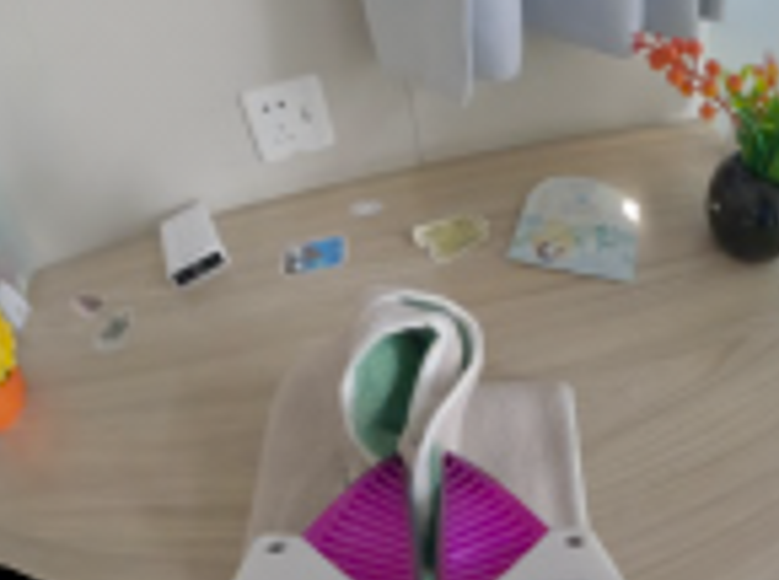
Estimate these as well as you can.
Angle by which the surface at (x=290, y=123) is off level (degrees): 90°
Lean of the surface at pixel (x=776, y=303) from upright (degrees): 90°
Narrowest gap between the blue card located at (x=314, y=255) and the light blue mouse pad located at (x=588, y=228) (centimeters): 16 centimeters
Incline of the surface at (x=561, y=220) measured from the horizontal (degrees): 1°
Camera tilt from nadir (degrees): 46°
